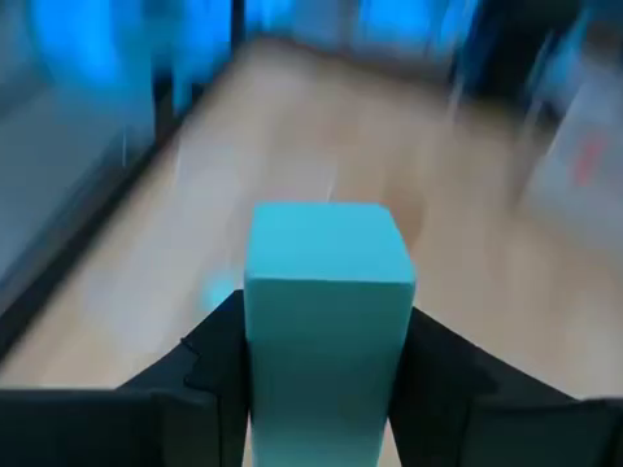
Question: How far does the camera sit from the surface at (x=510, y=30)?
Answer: I'd estimate 55.2 centimeters.

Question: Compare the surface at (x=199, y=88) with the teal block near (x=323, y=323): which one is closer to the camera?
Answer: Closer: the teal block near (x=323, y=323)

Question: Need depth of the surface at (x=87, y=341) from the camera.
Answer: The depth is 31.0 centimeters.

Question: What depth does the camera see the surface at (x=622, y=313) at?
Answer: Somewhere near 42.4 centimeters.

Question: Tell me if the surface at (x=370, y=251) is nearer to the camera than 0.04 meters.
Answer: No.

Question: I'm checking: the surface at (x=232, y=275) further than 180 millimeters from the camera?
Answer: Yes.

